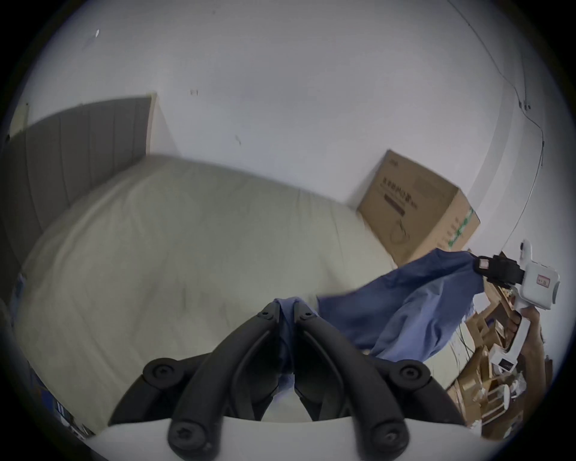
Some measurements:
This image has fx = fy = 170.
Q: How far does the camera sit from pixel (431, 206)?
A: Pixel (431, 206) lies at roughly 614 millimeters from the camera.
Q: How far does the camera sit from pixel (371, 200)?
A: Pixel (371, 200) lies at roughly 1062 millimeters from the camera.
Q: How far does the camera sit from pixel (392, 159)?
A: Pixel (392, 159) lies at roughly 915 millimeters from the camera.
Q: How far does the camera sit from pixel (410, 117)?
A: Pixel (410, 117) lies at roughly 786 millimeters from the camera.
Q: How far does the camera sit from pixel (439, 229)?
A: Pixel (439, 229) lies at roughly 587 millimeters from the camera.
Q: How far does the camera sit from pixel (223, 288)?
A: Pixel (223, 288) lies at roughly 348 millimeters from the camera.
